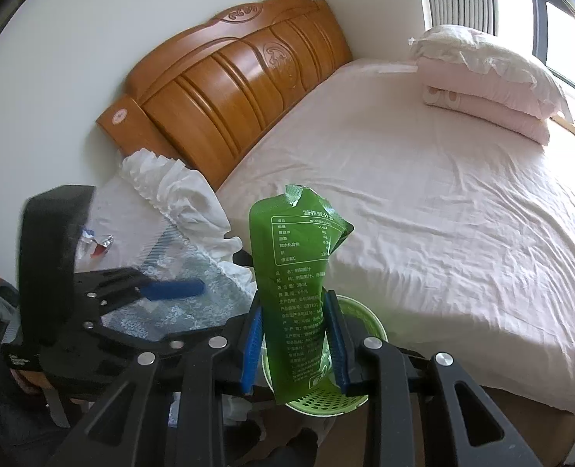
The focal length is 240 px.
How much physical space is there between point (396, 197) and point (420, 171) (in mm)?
138

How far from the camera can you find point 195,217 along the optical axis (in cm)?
37.1

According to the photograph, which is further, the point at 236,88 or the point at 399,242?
the point at 236,88

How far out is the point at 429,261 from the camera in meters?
0.48

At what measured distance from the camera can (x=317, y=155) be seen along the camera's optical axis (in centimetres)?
79.4

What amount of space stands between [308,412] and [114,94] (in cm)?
108.0

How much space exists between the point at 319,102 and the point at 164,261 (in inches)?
38.94

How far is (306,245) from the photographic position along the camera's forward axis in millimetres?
109

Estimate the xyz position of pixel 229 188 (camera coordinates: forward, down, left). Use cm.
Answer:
(84.6, -16.2, 20.9)

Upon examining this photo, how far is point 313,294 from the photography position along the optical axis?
0.10m

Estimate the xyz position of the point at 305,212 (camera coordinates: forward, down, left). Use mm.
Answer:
(119, -11, -9)

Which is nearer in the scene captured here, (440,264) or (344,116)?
(440,264)

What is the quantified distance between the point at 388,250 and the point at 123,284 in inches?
20.87

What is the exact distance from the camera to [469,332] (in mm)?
376

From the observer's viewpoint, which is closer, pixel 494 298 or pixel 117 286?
pixel 117 286

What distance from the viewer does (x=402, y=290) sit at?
1.551 ft

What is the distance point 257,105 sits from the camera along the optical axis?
0.89 metres

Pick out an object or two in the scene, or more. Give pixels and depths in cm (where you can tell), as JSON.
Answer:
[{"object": "crumpled foil wrapper", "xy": [99, 245], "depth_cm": 36.9}, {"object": "white pillow", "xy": [488, 56]}, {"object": "green drink pouch", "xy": [295, 278], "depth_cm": 10.2}]
